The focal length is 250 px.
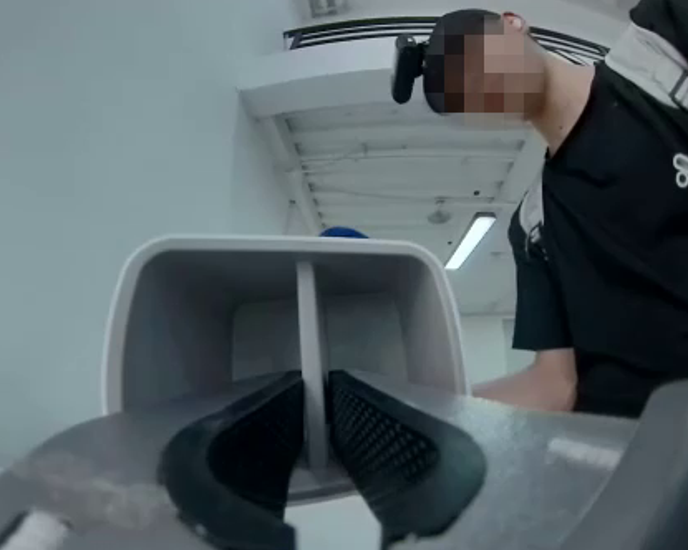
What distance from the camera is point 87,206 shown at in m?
0.430

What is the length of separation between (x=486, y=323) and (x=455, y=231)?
7.173ft

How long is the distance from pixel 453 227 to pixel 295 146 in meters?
1.832

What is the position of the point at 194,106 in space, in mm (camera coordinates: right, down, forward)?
(-595, -680, 766)

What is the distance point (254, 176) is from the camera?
1354 mm

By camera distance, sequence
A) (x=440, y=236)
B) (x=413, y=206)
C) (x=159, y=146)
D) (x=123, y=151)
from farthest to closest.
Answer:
(x=440, y=236) > (x=413, y=206) > (x=159, y=146) > (x=123, y=151)

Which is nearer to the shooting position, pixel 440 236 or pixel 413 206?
pixel 413 206

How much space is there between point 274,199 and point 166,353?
1.726m

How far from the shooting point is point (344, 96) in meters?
1.136

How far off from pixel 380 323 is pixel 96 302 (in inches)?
29.77

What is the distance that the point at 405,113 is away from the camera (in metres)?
1.464

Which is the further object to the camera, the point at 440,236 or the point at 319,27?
the point at 440,236

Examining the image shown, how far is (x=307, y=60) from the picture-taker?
1.091 meters

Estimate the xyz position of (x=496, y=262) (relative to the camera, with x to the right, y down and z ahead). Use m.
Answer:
(1.884, -0.119, 2.914)

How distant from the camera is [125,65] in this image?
420 millimetres

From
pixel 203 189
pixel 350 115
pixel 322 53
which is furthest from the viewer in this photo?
pixel 350 115

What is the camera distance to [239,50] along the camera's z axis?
98.7 centimetres

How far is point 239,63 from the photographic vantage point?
39.97 inches

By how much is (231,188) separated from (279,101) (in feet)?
1.854

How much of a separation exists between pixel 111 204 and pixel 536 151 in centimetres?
239.0

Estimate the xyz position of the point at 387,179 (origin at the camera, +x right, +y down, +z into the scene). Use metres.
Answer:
(0.381, -0.803, 2.036)

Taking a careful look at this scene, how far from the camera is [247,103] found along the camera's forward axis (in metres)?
1.142
